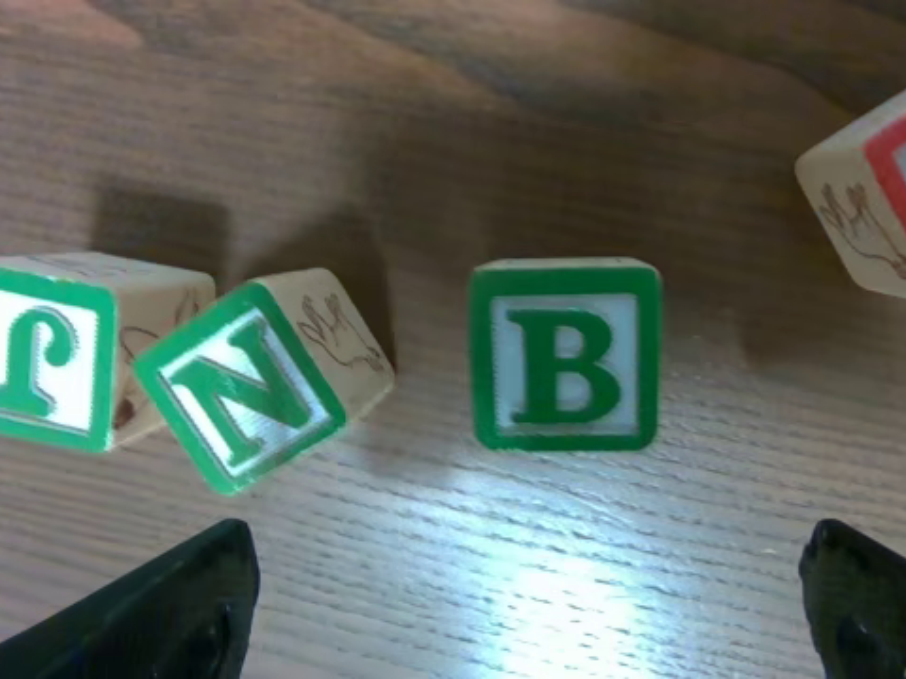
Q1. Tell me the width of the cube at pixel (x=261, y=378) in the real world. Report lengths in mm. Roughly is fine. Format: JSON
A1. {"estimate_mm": 39}

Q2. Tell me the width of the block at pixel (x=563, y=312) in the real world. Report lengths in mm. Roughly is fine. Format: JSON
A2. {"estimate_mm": 30}

